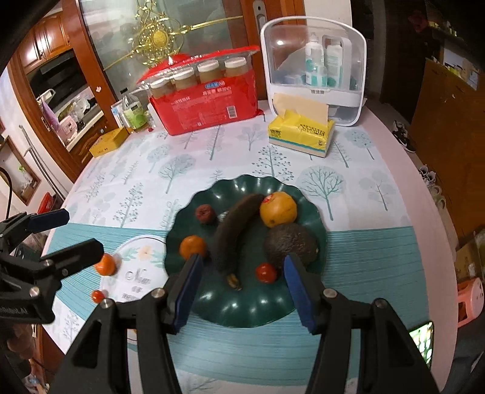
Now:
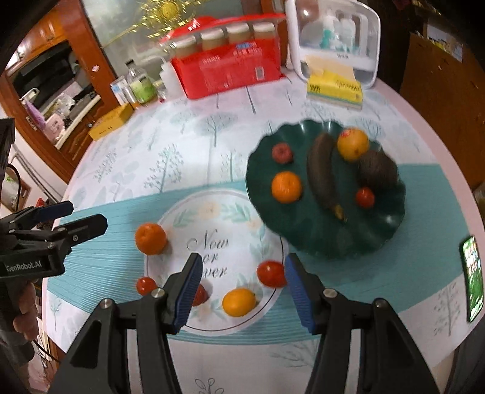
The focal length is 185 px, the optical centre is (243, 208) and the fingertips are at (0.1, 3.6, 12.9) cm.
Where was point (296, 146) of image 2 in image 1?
[227, 203]
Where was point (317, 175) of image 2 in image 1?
[216, 246]
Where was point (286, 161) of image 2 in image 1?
[205, 222]
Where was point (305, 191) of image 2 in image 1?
[210, 255]
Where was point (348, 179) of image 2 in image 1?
[260, 248]
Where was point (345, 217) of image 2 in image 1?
[239, 287]
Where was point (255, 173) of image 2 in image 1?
[177, 230]
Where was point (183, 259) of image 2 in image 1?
[122, 285]
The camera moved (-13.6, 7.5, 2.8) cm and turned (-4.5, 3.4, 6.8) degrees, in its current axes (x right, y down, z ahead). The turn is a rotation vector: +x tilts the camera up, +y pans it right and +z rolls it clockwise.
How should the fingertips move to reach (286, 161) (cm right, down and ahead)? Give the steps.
Same point in image 1: (205, 222)
Lens distortion: small
Corrected for the turn = (205, 222) rotated by (4.5, -3.4, -6.8) degrees = (195, 213)
Parallax in x = 195 - 286 = -91 px
Pixels from centre = 195 - 243 = -48 px
Depth = (focal length * move right - pixels from centre * move ahead) / parallax = (185 * (-13.6) - (-48) * 2.8) / (-91) = (-2516 - (-134.4)) / (-91) = -2381.6 / (-91) = 26.2 cm
Right of the camera ~ 6.4 cm
Down from the camera ~ -7.0 cm
Offset = (right, down, depth) - fingertips = (6.4, -7.0, 26.2) - (0.1, 3.6, 12.9) = (6.3, -10.6, 13.3) cm
Between the fingers? no
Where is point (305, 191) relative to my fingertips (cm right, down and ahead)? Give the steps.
Same point in image 1: (210, 255)
Lens distortion: small
Corrected for the turn = (210, 255) rotated by (4.5, -3.4, -6.8) degrees = (204, 244)
Parallax in x = 204 - 305 = -101 px
Pixels from centre = 204 - 243 = -39 px
Depth = (focal length * move right - pixels from centre * move ahead) / parallax = (185 * (-13.6) - (-39) * 2.8) / (-101) = (-2516 - (-109.2)) / (-101) = -2406.8 / (-101) = 23.8 cm
Right of the camera ~ 8.3 cm
Down from the camera ~ -2.3 cm
Offset = (right, down, depth) - fingertips = (8.3, -2.3, 23.8) - (0.1, 3.6, 12.9) = (8.2, -5.9, 10.9) cm
Between the fingers? no
